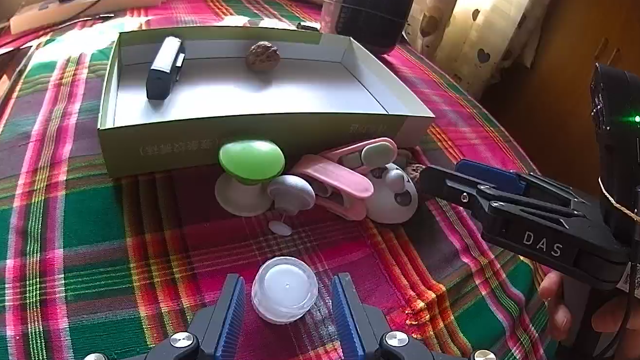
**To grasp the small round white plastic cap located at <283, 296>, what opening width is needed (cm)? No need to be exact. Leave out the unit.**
3

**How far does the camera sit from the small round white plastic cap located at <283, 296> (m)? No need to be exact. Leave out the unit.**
0.12

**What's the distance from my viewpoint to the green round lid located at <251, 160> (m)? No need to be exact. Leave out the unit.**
0.14

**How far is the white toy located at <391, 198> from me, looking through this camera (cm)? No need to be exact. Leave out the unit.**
17

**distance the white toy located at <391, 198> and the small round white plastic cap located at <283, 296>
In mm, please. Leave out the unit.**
93

